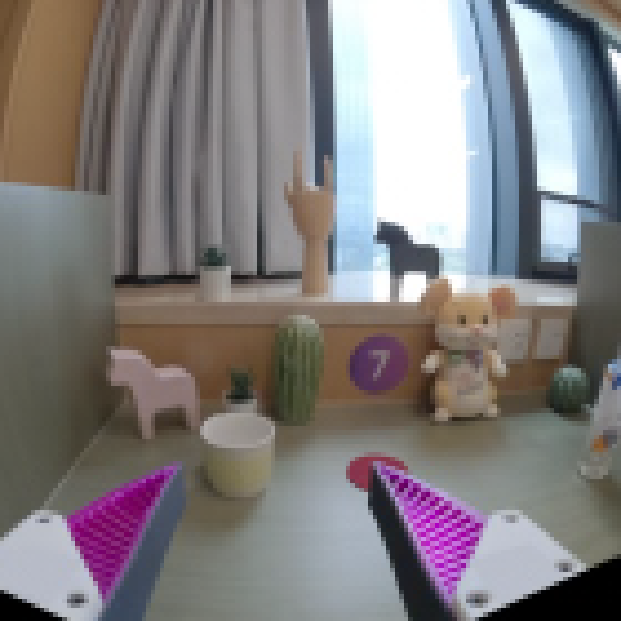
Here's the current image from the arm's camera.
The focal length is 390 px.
Q: For this image, determine the depth of the surface at [410, 454]. No need to be exact.
A: approx. 0.57 m
Q: camera distance: the pink toy horse near [157, 388] less than the white cup near [241, 454]?
A: no
Q: From the viewpoint of this shot, is the surface at [472, 197] under 0.73 m away?
A: no
Q: Is the camera closer to the plush bear near [472, 357] than to the grey table near [286, 578]?
A: no
Q: The green cactus near [294, 365] from the purple ball near [379, 365], distance? No need to be exact.
A: approx. 0.19 m
Q: What's the camera depth reading for the purple ball near [379, 365]? No need to be exact.
A: approx. 0.74 m
Q: The surface at [294, 286] is it farther from camera than the green cactus near [294, 365]?
A: yes
Q: Pick the nearer of the surface at [104, 153] and the surface at [436, 525].
A: the surface at [436, 525]
